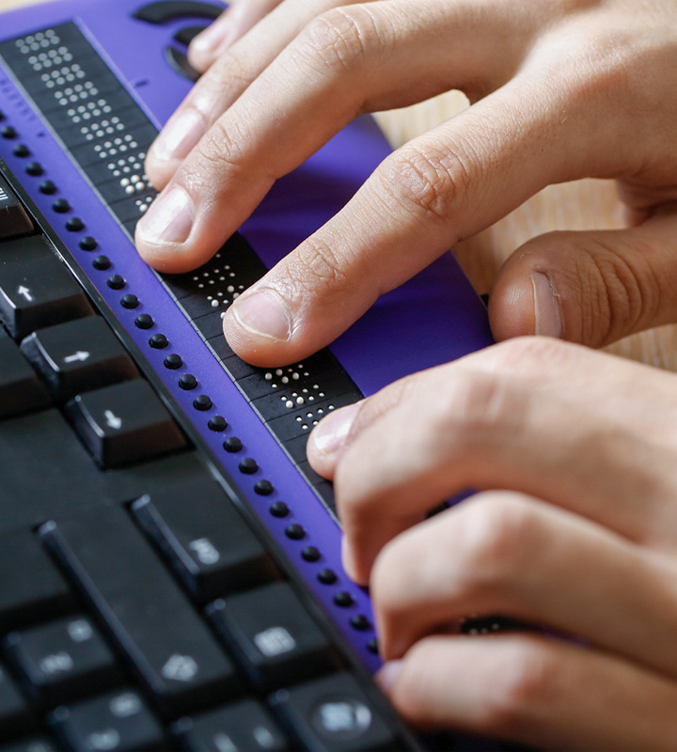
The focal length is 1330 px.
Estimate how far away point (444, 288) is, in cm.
34.3
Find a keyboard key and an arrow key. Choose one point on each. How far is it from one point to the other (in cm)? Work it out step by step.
Keyboard key: pixel (142, 608), depth ~ 24.7 cm
Arrow key: pixel (124, 424), depth ~ 27.1 cm
Gap across the image ~ 3.4 cm
Depth gap = 27.1 - 24.7 = 2.4 cm
Straight-line distance = sqrt(gap across the image**2 + depth gap**2) = sqrt(3.4**2 + 2.4**2) = 4.2 cm
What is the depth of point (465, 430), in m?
0.254
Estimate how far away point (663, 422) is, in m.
0.271
